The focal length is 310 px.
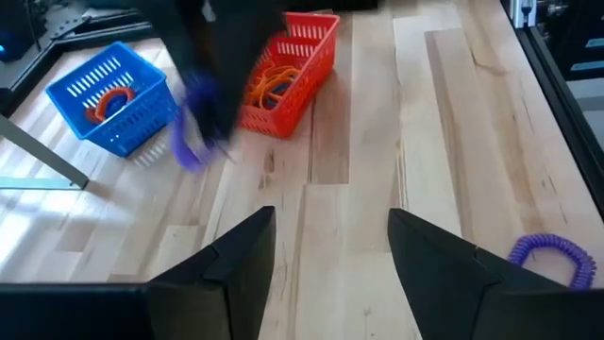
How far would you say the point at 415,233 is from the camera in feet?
0.276

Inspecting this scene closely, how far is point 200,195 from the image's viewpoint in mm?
315

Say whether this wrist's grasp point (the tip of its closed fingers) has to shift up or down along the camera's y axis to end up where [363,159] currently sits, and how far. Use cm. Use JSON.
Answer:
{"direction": "up", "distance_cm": 3.2}

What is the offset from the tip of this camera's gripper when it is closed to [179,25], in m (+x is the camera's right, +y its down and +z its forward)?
(-0.070, -0.091, 0.037)

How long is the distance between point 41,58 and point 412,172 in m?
0.658

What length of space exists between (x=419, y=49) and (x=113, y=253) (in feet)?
1.318

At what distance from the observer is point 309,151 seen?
31.4cm

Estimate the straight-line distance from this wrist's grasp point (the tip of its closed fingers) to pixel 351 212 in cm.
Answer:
16.0

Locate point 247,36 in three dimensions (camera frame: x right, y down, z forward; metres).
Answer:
(-0.028, -0.068, 0.153)

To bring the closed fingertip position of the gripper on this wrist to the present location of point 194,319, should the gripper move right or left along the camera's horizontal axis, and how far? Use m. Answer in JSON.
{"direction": "left", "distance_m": 0.027}

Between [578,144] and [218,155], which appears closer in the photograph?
[578,144]

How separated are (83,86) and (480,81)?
19.60 inches

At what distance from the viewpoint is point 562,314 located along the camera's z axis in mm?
42

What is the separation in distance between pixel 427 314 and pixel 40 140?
0.551 meters

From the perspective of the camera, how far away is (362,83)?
0.352 m

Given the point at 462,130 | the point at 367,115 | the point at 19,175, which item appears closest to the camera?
the point at 462,130

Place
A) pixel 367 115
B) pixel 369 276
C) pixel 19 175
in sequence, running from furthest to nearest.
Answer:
pixel 19 175, pixel 367 115, pixel 369 276

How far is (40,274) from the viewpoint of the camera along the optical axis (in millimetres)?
304

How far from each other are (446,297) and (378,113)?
0.888ft

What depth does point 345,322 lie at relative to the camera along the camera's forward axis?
21.8 centimetres

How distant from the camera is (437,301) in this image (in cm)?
7.5

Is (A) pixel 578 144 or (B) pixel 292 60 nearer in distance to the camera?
(A) pixel 578 144

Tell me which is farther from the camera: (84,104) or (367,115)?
(84,104)

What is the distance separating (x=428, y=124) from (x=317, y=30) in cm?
17.3

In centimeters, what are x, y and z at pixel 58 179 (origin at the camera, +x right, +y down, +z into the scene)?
(-30.7, 0.8, 37.8)

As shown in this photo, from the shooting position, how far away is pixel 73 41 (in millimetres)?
556

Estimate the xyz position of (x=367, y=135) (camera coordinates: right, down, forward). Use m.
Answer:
(0.064, -0.038, 0.309)
